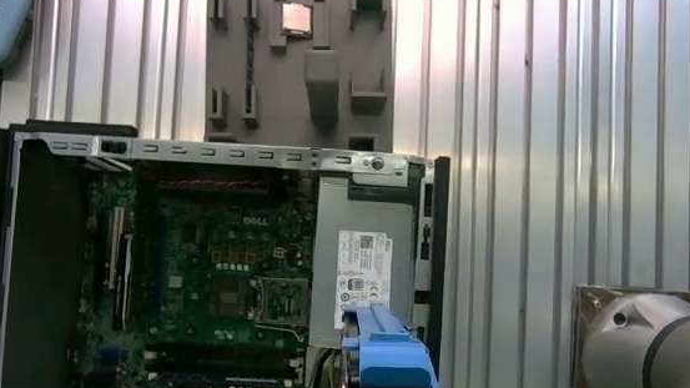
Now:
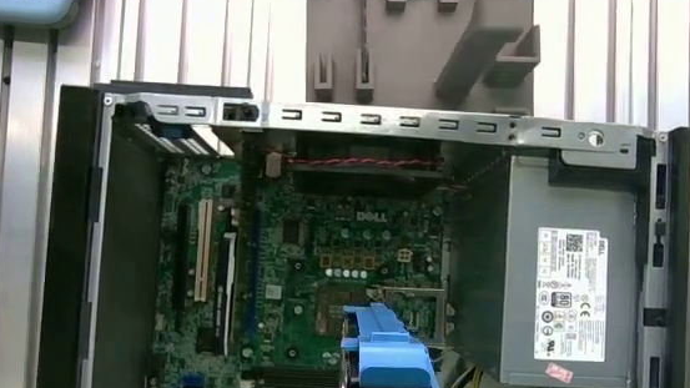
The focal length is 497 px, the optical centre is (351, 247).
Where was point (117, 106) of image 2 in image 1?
[25, 142]
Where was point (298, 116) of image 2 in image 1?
[156, 150]
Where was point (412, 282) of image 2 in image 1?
[287, 274]
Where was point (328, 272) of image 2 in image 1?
[218, 266]
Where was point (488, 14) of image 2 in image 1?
[310, 69]
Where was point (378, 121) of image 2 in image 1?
[213, 153]
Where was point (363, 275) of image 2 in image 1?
[246, 268]
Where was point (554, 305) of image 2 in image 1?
[350, 288]
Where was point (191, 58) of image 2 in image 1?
[113, 87]
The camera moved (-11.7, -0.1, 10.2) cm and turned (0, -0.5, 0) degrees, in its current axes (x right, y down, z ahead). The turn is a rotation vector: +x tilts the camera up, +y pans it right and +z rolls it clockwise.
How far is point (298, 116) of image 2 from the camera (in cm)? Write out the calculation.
In image 1: (156, 150)
Lens distortion: small
Without the rotation = (156, 150) rotated by (0, 0.5, 0) degrees = (161, 150)
Disparity in x = 161 - 298 = -137 px
Pixels from centre = 161 - 351 = -190 px
Depth = (focal length * move right - pixels from centre * move ahead) / disparity = (497 * (-11.7) - (-190) * 10.2) / (-137) = (-5814.9 - (-1938)) / (-137) = -3876.9 / (-137) = 28.3 cm
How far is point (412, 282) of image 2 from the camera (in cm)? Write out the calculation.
In image 1: (287, 274)
Lens distortion: small
Without the rotation = (287, 274) rotated by (0, 0.5, 0) degrees = (291, 274)
Disparity in x = 291 - 412 = -121 px
Pixels from centre = 291 - 351 = -60 px
Depth = (focal length * move right - pixels from centre * move ahead) / disparity = (497 * (-11.7) - (-60) * 10.2) / (-121) = (-5814.9 - (-612)) / (-121) = -5202.9 / (-121) = 43.0 cm
